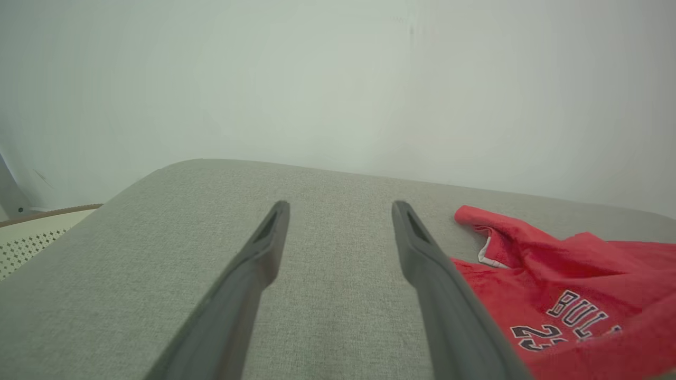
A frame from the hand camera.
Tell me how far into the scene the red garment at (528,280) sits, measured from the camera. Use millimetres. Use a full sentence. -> The red garment at (528,280) lies at roughly 242 millimetres from the camera.
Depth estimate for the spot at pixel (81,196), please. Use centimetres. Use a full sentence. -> The camera is separated from the spot at pixel (81,196) by 61 centimetres.
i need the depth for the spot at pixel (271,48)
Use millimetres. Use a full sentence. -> The spot at pixel (271,48) is at a depth of 471 millimetres.
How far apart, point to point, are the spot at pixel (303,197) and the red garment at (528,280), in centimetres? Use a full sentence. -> The spot at pixel (303,197) and the red garment at (528,280) sit about 27 centimetres from each other.
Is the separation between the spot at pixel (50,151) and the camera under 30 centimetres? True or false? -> False
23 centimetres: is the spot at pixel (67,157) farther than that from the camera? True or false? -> True
